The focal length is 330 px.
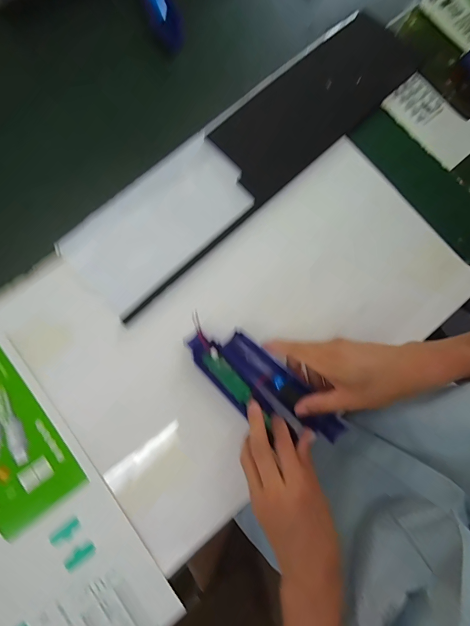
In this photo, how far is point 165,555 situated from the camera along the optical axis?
350 mm

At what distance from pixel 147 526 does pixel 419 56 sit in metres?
0.768

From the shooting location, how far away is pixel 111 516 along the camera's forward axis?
0.356 meters

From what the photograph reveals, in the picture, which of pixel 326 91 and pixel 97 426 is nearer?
pixel 97 426

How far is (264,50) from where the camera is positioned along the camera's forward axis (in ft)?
1.926

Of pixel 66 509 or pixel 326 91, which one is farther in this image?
pixel 326 91

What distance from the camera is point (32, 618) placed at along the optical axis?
33.5 centimetres

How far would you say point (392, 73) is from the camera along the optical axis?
537mm

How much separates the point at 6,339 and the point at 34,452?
138mm

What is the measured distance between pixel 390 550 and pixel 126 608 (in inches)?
10.77

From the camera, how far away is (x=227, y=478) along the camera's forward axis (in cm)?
37.0

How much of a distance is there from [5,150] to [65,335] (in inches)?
11.45

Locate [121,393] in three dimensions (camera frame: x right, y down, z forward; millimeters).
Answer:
(-136, 96, 388)

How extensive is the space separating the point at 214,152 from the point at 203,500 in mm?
445

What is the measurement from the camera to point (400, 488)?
0.341 m

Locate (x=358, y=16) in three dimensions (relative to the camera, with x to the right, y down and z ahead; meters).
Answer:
(0.197, -0.475, 0.520)

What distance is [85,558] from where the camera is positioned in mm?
348

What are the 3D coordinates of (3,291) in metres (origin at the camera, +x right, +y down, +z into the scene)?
(-0.290, -0.027, 0.408)

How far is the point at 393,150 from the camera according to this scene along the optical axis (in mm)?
490

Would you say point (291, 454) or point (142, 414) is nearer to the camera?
point (291, 454)

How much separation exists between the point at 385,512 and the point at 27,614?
1.266 ft

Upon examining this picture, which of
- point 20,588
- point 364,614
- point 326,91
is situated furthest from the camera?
point 326,91

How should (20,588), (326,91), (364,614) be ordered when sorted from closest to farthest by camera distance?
(364,614), (20,588), (326,91)
